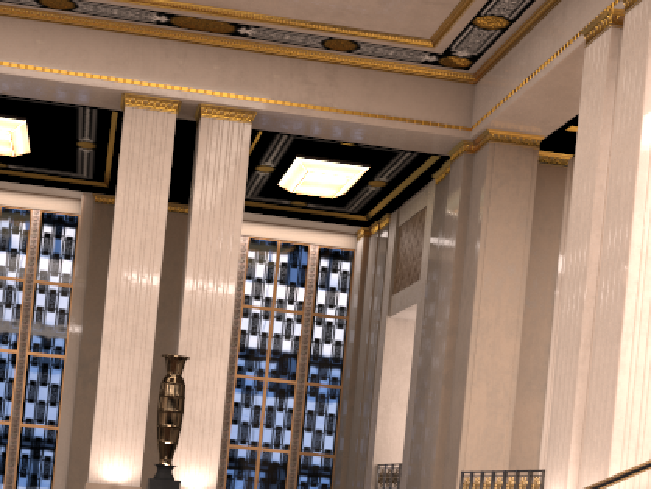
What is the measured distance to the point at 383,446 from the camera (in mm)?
23723

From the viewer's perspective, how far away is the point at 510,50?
1832 centimetres

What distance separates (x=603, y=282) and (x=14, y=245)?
48.5 ft

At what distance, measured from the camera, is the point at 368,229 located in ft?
86.2

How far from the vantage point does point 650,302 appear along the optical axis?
13046mm

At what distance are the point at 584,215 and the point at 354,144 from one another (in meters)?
6.57

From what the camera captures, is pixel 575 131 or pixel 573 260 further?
pixel 575 131

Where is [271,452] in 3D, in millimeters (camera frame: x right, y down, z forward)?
(-1020, 3937, 25933)

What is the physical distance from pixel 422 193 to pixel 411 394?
343 centimetres

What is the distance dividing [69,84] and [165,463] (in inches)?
211

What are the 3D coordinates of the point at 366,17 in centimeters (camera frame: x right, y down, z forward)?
(51, -282, 1825)

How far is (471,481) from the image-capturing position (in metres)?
17.6

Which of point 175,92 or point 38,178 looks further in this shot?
point 38,178

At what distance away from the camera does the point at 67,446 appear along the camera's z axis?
972 inches

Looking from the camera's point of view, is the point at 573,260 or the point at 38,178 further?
the point at 38,178

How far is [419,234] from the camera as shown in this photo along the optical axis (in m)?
22.8

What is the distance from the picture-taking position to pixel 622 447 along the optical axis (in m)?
12.8

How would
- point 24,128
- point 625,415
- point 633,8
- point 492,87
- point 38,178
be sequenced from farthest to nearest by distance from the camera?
point 38,178
point 24,128
point 492,87
point 633,8
point 625,415

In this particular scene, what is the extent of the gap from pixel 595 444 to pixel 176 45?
347 inches

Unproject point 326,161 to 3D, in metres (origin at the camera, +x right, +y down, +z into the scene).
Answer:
(0.00, -1.27, 22.09)

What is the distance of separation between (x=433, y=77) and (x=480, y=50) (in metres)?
1.07

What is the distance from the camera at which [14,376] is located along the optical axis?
25.3 m

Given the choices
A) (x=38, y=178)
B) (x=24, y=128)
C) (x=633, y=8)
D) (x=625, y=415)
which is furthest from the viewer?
(x=38, y=178)
